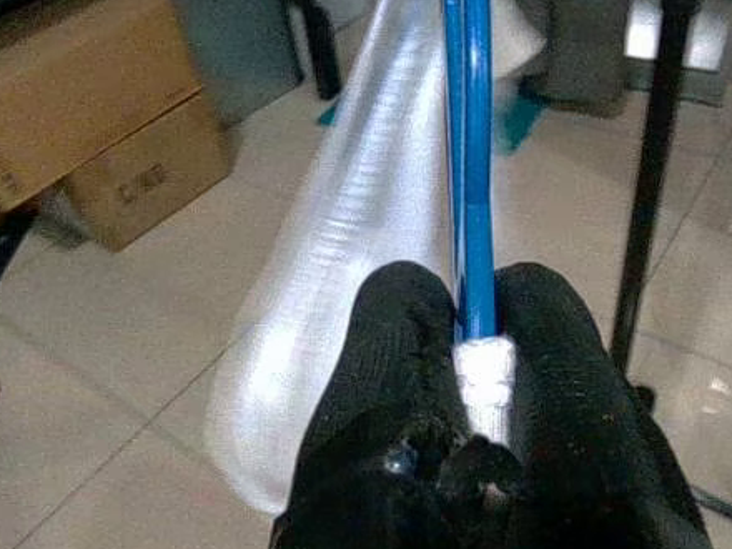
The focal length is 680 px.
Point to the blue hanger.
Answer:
(468, 103)

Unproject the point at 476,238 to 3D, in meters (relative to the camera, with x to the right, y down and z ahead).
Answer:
(0.015, -0.005, 0.090)

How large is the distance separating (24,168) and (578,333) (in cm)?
124.1

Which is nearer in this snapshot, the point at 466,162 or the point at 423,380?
the point at 423,380

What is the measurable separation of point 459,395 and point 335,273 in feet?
0.235

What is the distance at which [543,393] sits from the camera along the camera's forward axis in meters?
0.070

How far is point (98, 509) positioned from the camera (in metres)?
0.960

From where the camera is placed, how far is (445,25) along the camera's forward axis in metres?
0.129

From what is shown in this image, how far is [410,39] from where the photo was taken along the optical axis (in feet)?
0.435

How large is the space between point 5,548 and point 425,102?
103.7cm

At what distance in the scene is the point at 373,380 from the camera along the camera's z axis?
0.070 m

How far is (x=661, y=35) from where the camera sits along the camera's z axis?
1.507 feet

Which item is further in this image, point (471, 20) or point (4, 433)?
point (4, 433)

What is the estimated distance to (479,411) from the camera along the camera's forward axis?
0.246 ft

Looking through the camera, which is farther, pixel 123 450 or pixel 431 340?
pixel 123 450

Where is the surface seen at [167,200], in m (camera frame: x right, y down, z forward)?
(-0.395, -0.148, 1.361)

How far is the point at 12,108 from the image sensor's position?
109.9 cm

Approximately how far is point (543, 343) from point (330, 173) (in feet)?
0.250
